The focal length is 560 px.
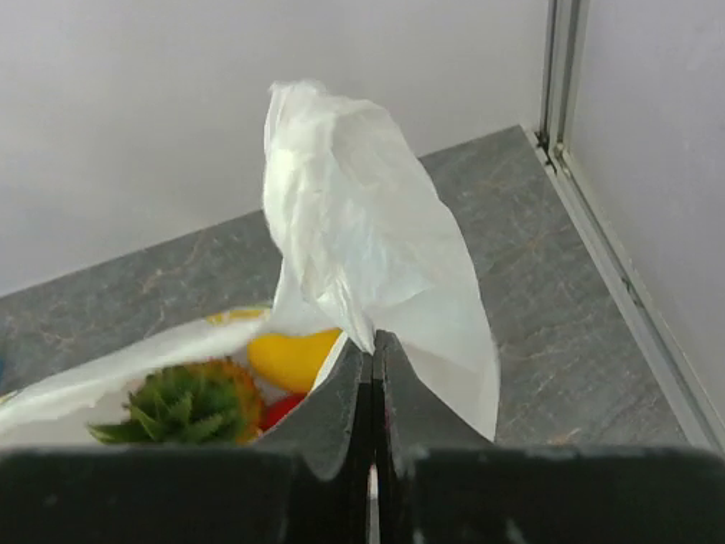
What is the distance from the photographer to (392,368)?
0.380 ft

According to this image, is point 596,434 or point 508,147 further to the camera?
point 508,147

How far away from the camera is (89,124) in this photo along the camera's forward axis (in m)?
0.558

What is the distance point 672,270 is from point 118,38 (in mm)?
548

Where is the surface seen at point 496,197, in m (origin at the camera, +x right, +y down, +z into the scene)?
(0.155, -0.087, 0.643)

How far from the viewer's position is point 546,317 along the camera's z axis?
563 mm

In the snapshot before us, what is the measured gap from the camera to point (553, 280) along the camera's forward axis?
0.579 m

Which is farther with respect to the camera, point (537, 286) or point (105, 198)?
point (105, 198)

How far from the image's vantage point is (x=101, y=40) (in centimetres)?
48.9

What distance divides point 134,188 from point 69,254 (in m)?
0.147

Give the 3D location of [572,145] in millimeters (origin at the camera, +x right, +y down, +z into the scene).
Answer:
(257, -155, 674)

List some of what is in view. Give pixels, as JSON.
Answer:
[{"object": "pineapple", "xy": [191, 401]}, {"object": "yellow mango", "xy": [297, 355]}]

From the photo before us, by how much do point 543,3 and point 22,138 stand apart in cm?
53.3

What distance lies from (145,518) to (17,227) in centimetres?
73.1

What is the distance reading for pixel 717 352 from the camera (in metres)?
0.481

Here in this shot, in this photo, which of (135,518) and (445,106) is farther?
(445,106)

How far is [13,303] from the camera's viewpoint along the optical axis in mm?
729

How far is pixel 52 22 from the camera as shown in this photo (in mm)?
468
